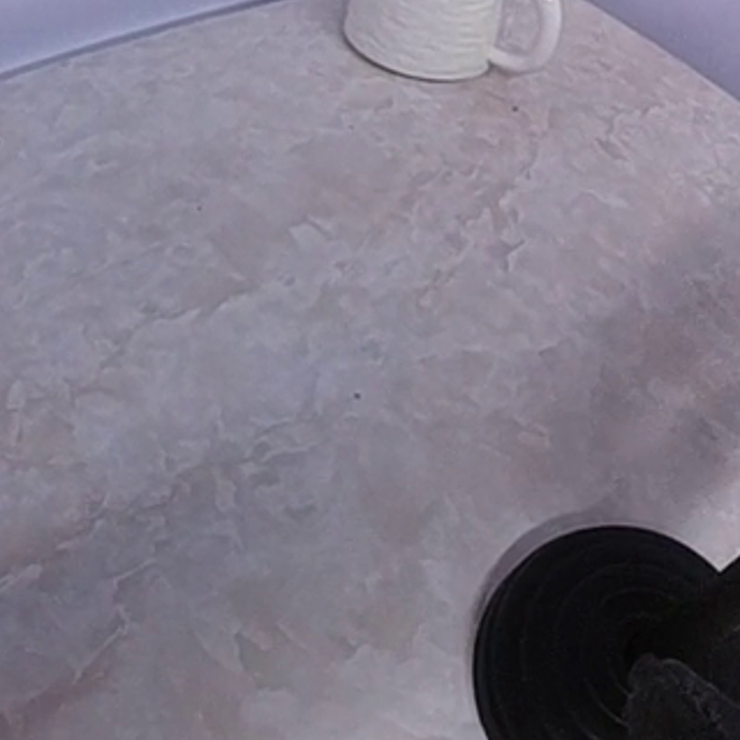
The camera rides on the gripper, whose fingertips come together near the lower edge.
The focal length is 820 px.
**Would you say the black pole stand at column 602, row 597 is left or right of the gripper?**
right

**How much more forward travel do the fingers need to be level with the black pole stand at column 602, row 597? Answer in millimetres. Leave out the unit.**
128

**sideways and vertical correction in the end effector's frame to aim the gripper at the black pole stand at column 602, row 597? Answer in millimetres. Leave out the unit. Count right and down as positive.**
[115, 114]

